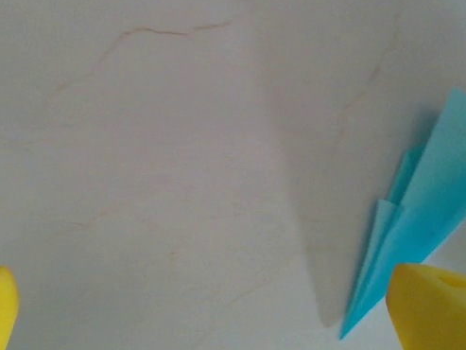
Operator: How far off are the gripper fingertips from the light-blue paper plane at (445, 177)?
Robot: 249 mm
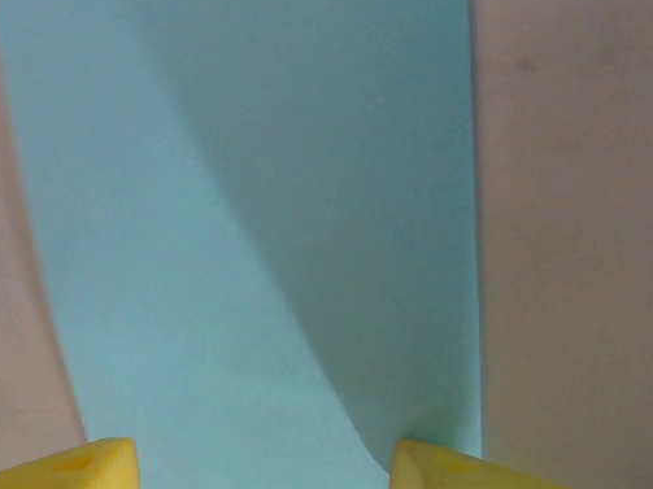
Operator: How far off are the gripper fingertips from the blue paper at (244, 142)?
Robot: 59 mm
